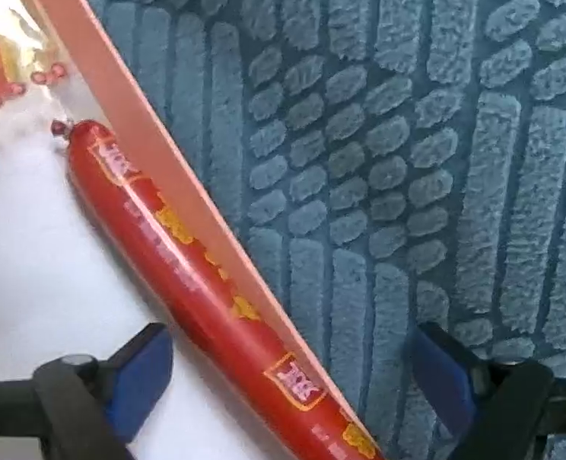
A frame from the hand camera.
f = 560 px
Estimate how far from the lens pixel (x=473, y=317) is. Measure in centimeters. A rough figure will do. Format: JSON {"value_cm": 14}
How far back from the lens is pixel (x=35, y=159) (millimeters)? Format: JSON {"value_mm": 162}
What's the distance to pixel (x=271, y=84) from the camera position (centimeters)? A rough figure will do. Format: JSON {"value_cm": 14}
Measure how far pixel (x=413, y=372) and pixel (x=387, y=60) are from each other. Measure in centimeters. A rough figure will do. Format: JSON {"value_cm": 8}
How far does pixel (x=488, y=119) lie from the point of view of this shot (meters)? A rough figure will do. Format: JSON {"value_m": 0.12}
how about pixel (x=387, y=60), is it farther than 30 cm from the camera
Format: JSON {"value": false}
